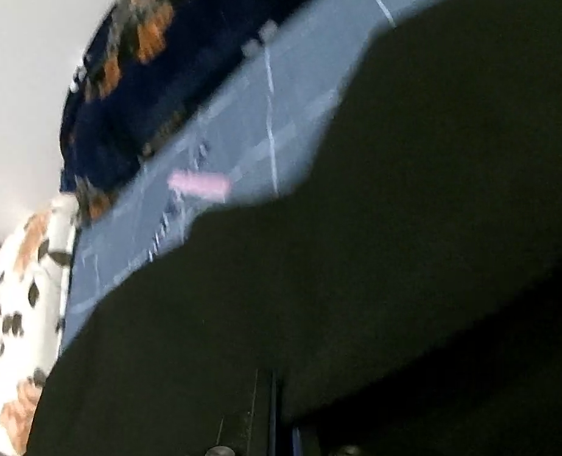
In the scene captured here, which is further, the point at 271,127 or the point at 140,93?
the point at 140,93

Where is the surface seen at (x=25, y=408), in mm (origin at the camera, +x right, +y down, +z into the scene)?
(-490, 321, 528)

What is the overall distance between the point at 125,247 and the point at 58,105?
397 millimetres

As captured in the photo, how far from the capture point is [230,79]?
40.4 cm

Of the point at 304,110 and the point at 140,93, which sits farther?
the point at 140,93

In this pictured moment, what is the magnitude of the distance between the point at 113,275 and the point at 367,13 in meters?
0.42

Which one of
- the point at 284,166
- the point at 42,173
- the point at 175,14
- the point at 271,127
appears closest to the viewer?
the point at 284,166

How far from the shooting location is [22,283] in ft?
2.15

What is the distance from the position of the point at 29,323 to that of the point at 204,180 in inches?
21.30

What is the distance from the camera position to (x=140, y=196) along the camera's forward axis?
1.567 ft

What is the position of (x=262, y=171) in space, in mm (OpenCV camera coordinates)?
(-14, -43, 280)

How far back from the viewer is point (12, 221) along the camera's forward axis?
2.904ft

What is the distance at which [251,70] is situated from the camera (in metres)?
0.37

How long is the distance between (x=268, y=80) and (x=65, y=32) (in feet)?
1.42

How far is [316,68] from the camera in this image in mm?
282

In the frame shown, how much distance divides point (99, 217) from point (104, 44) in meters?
0.30

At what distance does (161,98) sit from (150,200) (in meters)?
0.13

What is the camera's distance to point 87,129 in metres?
0.49

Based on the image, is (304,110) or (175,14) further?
(175,14)

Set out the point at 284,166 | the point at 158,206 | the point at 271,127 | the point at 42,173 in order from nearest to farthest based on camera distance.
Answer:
the point at 284,166
the point at 271,127
the point at 158,206
the point at 42,173

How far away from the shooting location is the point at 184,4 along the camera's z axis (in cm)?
33.9

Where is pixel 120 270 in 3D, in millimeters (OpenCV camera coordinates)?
(-202, 50, 442)

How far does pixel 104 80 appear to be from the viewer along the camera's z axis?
44.5cm
